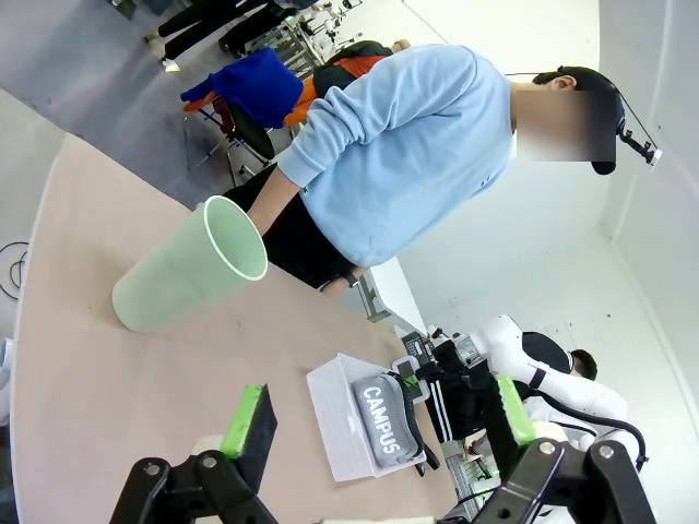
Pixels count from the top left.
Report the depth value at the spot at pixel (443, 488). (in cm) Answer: About 101.8 centimeters.
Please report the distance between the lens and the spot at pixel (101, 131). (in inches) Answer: About 60.7 inches.
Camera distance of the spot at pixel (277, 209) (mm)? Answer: About 790 millimeters.
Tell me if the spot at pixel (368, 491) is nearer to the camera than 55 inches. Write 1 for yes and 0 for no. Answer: 1
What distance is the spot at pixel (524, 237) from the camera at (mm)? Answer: About 3565 millimeters.
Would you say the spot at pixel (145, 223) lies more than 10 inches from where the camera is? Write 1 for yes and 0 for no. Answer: 1
